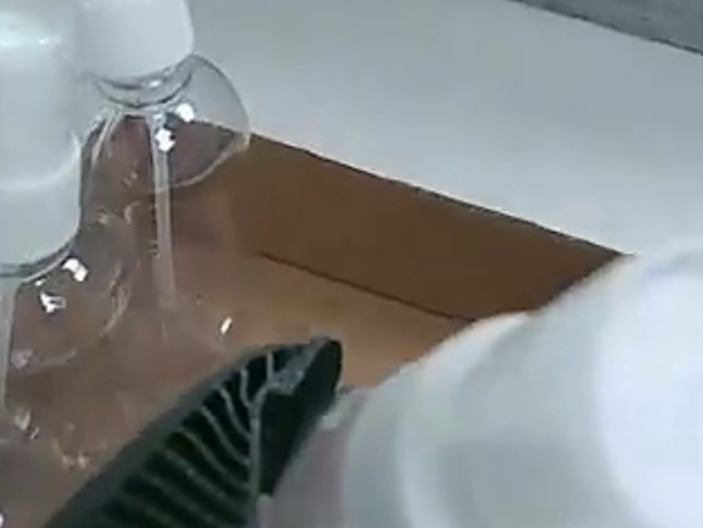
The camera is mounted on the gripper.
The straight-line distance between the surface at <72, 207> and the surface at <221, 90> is 5.9 cm.
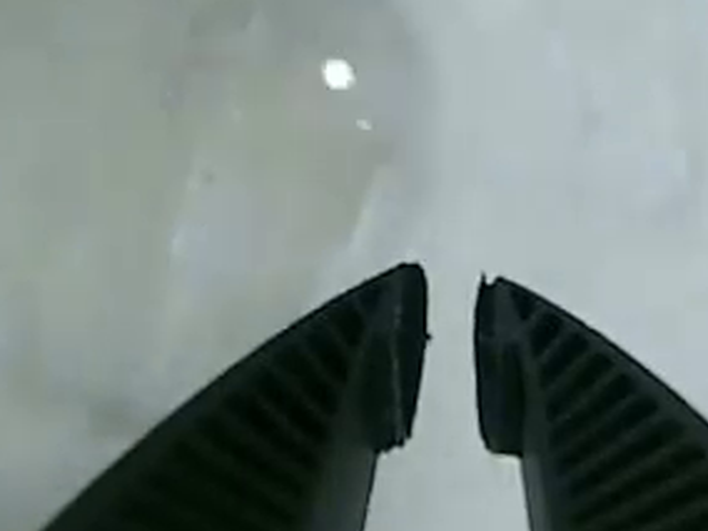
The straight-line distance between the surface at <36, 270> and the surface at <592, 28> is 9.6 cm.
